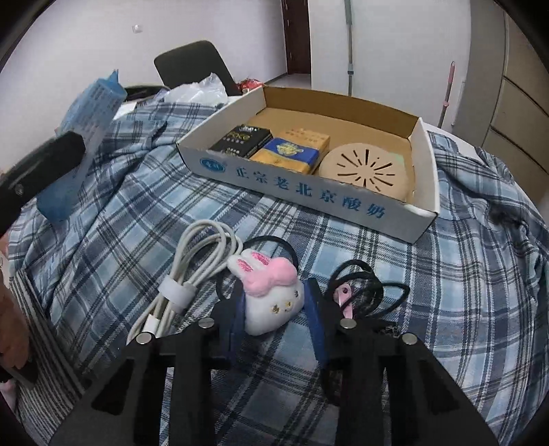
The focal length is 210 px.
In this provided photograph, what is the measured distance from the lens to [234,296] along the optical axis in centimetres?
9.7

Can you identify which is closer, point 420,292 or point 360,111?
point 420,292

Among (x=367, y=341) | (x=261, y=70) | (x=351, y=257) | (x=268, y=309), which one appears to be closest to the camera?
(x=367, y=341)

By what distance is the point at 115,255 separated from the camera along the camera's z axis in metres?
0.161

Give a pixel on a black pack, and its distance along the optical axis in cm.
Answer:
(240, 140), 21.2 cm

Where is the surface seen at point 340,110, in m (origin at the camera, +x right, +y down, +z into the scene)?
(0.094, -0.167, 0.253)

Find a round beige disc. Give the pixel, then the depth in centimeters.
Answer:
(366,171), 16.7 centimeters

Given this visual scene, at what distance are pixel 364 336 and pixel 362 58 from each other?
1.348m

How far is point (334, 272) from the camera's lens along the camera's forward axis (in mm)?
139

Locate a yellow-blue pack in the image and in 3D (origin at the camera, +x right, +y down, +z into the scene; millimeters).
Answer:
(292, 150), at (18, -76, 194)

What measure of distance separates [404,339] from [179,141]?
237mm

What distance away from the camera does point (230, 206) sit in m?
0.185

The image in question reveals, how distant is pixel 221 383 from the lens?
0.098 m

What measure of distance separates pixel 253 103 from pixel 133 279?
0.902 feet

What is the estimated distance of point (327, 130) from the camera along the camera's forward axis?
247 millimetres

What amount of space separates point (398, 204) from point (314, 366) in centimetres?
11.5

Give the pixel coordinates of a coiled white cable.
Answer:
[192,273]

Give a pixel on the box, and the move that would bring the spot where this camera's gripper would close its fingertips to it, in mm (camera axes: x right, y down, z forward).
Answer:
[308, 191], offset (25, -65, 26)

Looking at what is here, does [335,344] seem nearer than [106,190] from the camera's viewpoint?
Yes

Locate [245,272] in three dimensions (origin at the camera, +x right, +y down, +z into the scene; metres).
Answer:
(-0.015, 0.023, 0.111)

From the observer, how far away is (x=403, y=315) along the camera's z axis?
4.45 inches

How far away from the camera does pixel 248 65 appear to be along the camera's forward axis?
226.3 centimetres
